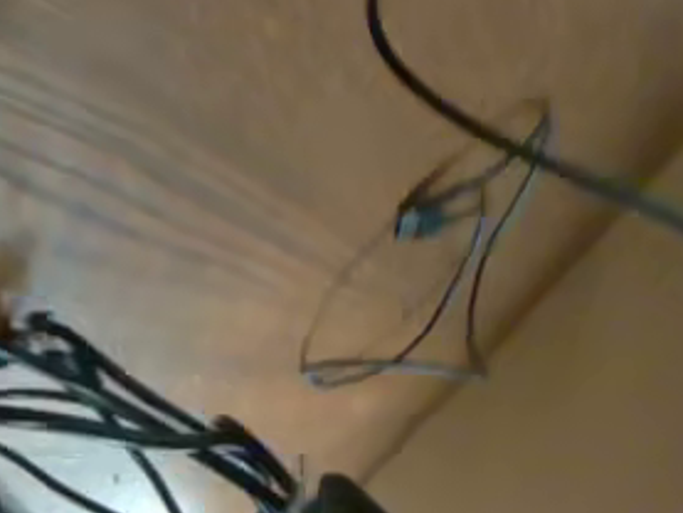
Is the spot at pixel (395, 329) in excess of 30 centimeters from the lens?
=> Yep
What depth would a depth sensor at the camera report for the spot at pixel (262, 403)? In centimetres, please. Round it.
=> Maybe 49 centimeters.
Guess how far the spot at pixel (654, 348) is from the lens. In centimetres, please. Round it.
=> I'd estimate 96 centimeters.
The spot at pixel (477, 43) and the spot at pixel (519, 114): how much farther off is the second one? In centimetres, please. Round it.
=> It's 11 centimeters farther away.
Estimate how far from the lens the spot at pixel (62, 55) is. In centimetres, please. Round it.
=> That's 19 centimeters.
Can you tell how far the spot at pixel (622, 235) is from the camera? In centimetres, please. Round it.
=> Somewhere near 98 centimeters.
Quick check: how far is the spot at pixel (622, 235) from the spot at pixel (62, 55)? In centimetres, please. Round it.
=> Straight line: 88 centimeters.
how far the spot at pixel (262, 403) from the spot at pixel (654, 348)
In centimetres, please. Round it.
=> Close to 60 centimeters.
